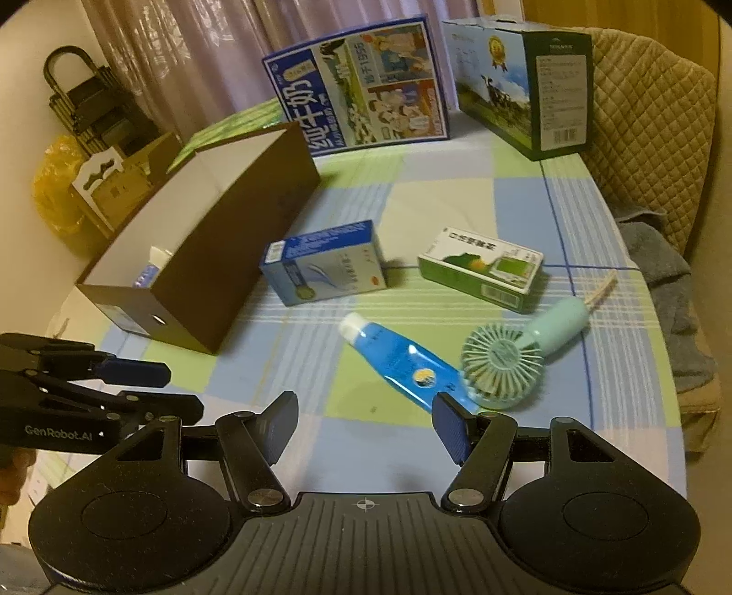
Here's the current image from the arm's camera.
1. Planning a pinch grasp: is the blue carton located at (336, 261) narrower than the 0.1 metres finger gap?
yes
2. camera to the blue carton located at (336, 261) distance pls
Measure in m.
0.335 metres
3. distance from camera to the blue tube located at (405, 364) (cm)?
28.9 centimetres
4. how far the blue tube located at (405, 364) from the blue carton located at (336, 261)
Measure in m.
0.123 metres
